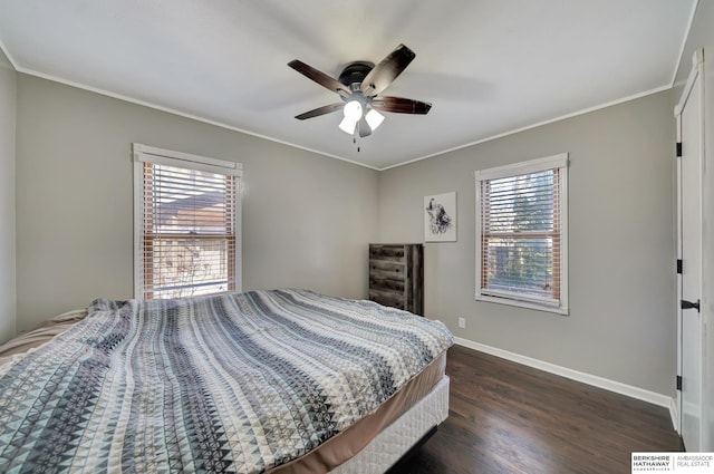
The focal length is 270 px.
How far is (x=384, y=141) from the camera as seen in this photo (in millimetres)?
3279

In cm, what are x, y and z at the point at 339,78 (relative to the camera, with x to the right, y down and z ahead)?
(-12, -113, 193)

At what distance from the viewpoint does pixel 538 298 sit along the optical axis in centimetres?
281

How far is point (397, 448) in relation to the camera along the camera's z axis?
4.71ft

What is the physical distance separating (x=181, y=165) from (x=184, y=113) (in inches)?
20.0

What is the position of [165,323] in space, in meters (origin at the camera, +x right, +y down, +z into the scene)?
(-1.41, 0.64, 2.00)

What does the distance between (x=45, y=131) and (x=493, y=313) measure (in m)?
4.41

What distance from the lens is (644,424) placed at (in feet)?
6.37

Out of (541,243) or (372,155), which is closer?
(541,243)

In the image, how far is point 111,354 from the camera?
1414mm

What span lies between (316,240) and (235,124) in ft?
5.36

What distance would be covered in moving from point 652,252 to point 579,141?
1139 mm

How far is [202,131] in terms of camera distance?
8.95 ft

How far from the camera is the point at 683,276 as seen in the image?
179 centimetres

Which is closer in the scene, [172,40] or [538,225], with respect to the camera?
[172,40]

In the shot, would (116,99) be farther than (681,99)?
Yes

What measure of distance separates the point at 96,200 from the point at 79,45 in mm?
1098

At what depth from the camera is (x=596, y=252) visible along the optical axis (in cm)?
248

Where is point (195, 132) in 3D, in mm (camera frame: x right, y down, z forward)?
(-1600, -1041, 2689)

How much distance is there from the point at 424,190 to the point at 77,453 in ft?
12.5

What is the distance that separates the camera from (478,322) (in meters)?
3.30

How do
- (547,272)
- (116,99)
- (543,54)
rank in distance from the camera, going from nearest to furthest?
(543,54), (116,99), (547,272)

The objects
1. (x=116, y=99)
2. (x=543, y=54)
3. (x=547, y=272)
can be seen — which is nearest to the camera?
(x=543, y=54)
